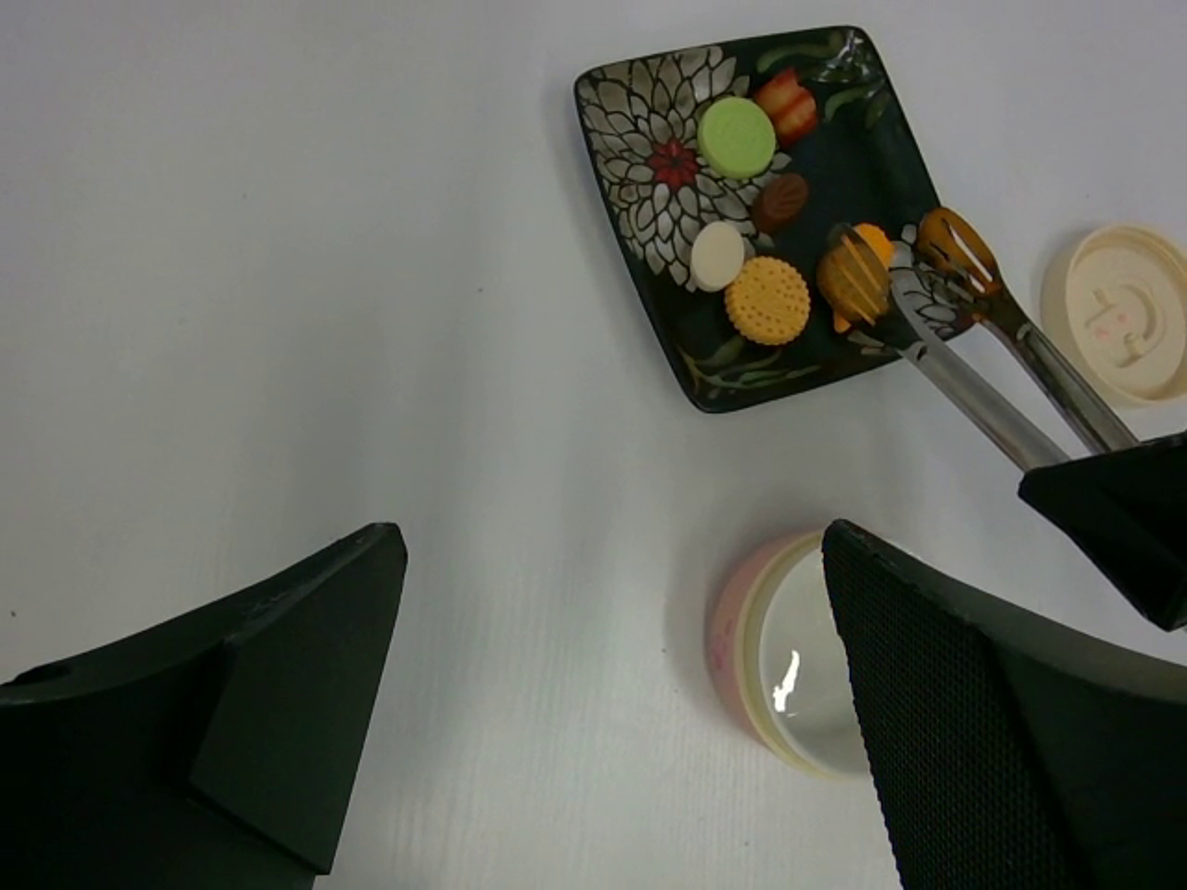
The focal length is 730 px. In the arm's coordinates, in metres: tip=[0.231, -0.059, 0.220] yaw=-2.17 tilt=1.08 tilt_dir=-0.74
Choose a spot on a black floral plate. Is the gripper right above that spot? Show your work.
Black floral plate: at (640, 106)
Spot straight below the gripper: (502, 565)
Offset right in the image ≈ 0.063 m
Offset up in the image ≈ 0.238 m
Image right, in the arm's axes = (cos(yaw), sin(yaw)) = (cos(-2.17), sin(-2.17)) = (-0.564, -0.826)
Image up, in the arm's axes = (-sin(yaw), cos(yaw)) = (0.826, -0.564)
Move = offset right × image right + offset up × image up = 0.063 × (-0.564, -0.826) + 0.238 × (0.826, -0.564) = (0.161, -0.186) m
Target = tip + move = (0.231, -0.059) + (0.161, -0.186) = (0.392, -0.245) m
Distance to move = √(0.161² + (-0.186)²) = 0.246 m
Lined up (within 0.02 m)? 0.246 ≥ 0.02, so no
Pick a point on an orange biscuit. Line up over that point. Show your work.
Orange biscuit: at (768, 305)
Spot straight below the gripper: (502, 565)
Offset right in the image ≈ 0.132 m
Offset up in the image ≈ 0.134 m
Image right, in the arm's axes = (cos(yaw), sin(yaw)) = (cos(-2.17), sin(-2.17)) = (-0.564, -0.826)
Image up, in the arm's axes = (-sin(yaw), cos(yaw)) = (0.826, -0.564)
Move = offset right × image right + offset up × image up = 0.132 × (-0.564, -0.826) + 0.134 × (0.826, -0.564) = (0.036, -0.185) m
Target = tip + move = (0.231, -0.059) + (0.036, -0.185) = (0.267, -0.244) m
Distance to move = √(0.036² + (-0.185)²) = 0.188 m
Lined up before moving (within 0.02 m)? 0.188 ≥ 0.02, so no
